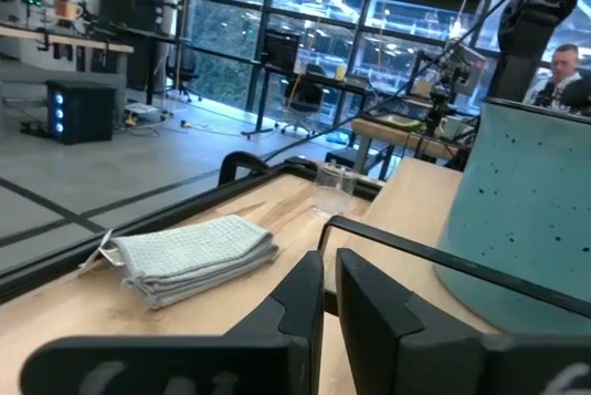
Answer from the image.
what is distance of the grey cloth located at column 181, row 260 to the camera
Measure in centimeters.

Approximately 38.8 centimeters.

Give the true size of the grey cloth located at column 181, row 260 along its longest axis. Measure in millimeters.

That's around 177 millimeters.

